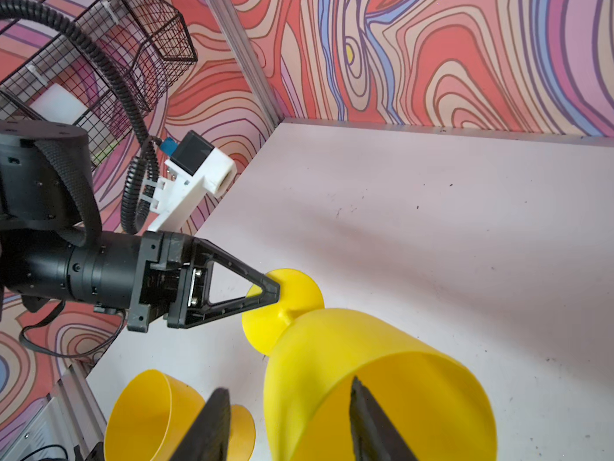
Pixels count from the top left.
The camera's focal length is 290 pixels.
far object the spot at pixel (557, 176) vs the spot at pixel (152, 236)	The spot at pixel (557, 176)
the spot at pixel (34, 205) z distance from camera	18 cm
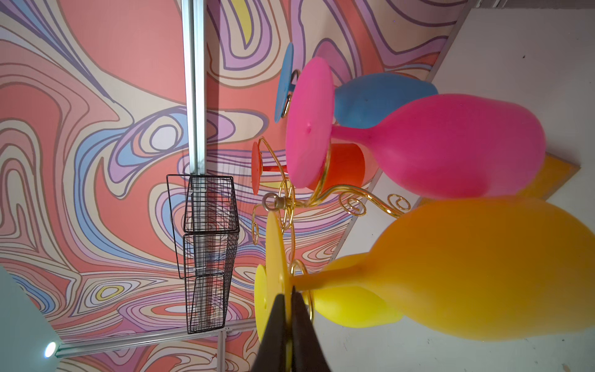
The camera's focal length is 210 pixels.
far object the spot at pixel (111, 100) vs the spot at pixel (444, 137)	The spot at pixel (111, 100)
the spot at pixel (94, 211) z distance from camera	51 cm
